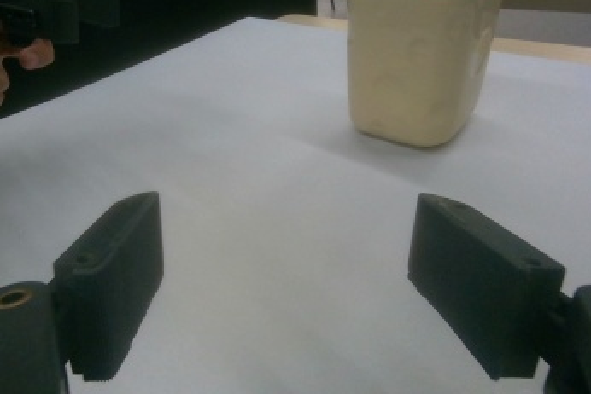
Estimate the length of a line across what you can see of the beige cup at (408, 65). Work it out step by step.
Physical size ≈ 9.7 cm
Edges: (349, 65), (485, 65)
Apparent size = 485 - 349 = 136 px
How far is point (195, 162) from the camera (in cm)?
32.2
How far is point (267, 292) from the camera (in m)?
0.208
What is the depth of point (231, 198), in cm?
27.6
